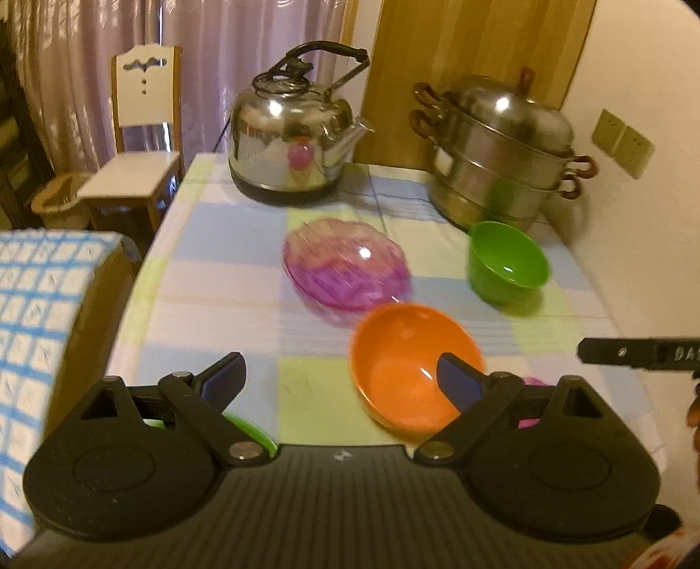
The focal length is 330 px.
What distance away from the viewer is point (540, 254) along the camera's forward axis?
46.8 centimetres

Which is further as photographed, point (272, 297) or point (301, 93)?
point (301, 93)

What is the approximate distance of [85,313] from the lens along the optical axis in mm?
659

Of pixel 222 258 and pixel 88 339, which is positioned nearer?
pixel 222 258

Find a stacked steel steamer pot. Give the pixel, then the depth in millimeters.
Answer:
(498, 149), 464 millimeters

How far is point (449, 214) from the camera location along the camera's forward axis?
0.592 metres

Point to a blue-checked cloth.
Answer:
(40, 314)

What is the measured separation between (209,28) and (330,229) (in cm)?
126.4

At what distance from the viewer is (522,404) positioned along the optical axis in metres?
0.079

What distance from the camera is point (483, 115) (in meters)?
0.451

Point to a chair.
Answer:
(135, 173)

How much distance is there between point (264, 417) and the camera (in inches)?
12.41

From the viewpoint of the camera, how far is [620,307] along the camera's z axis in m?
0.481

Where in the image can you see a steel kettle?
[293,131]

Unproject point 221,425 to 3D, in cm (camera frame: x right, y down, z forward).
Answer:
(-2.9, 3.5, 6.8)

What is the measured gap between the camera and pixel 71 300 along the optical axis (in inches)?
24.63

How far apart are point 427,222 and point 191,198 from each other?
1.450ft

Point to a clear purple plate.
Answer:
[345,266]

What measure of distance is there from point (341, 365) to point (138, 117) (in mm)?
1508

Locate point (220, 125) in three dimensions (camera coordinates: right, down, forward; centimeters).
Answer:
(-59.0, -74.1, 138.5)

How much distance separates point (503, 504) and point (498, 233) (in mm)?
536

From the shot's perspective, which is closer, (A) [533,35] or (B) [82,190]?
(A) [533,35]

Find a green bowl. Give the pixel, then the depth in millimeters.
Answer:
(508,262), 512 millimeters
